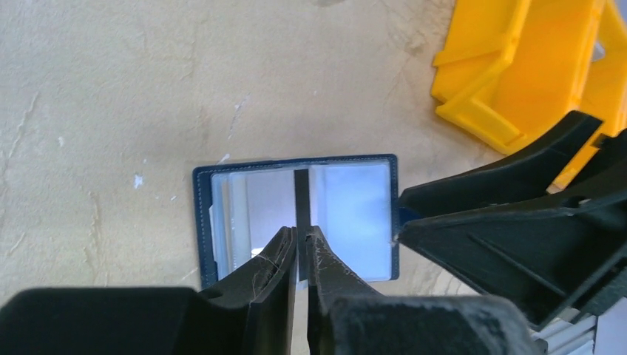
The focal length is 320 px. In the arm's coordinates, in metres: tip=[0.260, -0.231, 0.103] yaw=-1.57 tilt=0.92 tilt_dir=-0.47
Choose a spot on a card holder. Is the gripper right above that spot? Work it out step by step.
Card holder: pixel (333, 192)
Spot straight below the gripper: (244, 211)
Gap right in the image ≈ 0.068 m
Gap up in the image ≈ 0.012 m
Image right, in the arm's axes = (cos(yaw), sin(yaw)) = (cos(-1.57), sin(-1.57)) = (0.001, -1.000)
Image up, in the arm's axes = (-sin(yaw), cos(yaw)) = (1.000, 0.001)
Move = gap right × image right + gap up × image up = 0.068 × (0.001, -1.000) + 0.012 × (1.000, 0.001) = (0.012, -0.068) m
New position = tip + move = (0.260, -0.231) + (0.012, -0.068) = (0.272, -0.299) m
Length of the move = √(0.012² + (-0.068)²) = 0.069 m
Lined up (within 0.02 m)? 0.069 ≥ 0.02, so no
